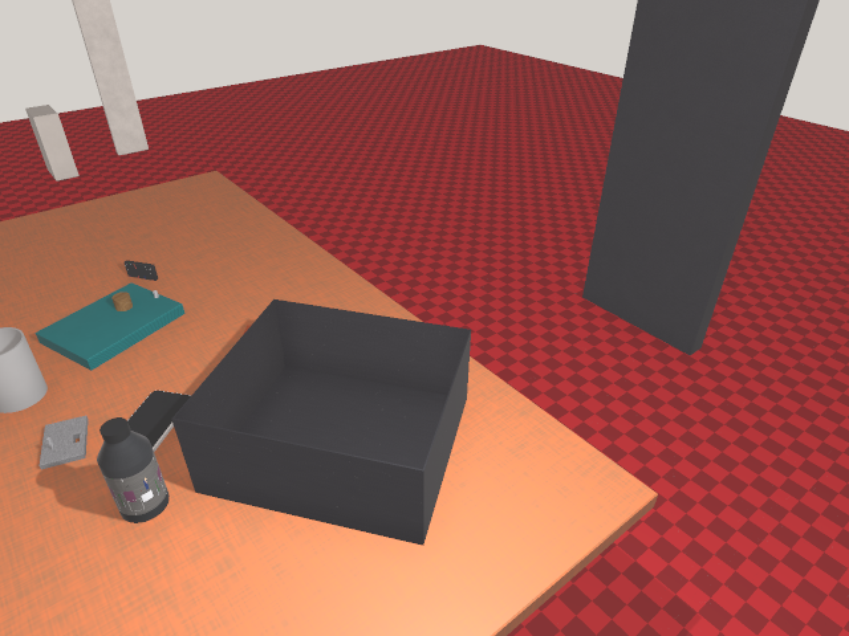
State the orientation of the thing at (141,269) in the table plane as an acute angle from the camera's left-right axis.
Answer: 15 deg.
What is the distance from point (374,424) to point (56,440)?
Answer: 451 millimetres.
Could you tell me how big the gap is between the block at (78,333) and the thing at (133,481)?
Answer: 296 millimetres.
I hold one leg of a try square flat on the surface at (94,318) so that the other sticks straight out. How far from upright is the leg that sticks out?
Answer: 0 deg.
